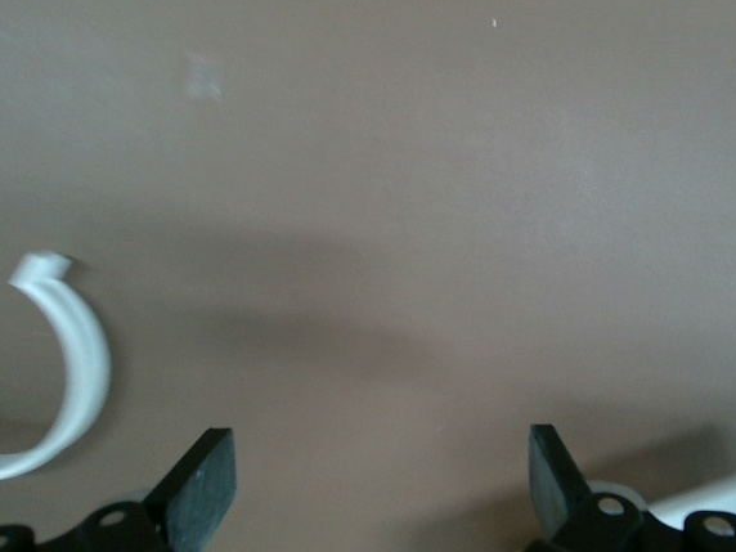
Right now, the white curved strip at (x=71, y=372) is 32.9cm from the gripper tips.
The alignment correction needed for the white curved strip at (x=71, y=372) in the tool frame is 25.1cm left and 5.0cm down.
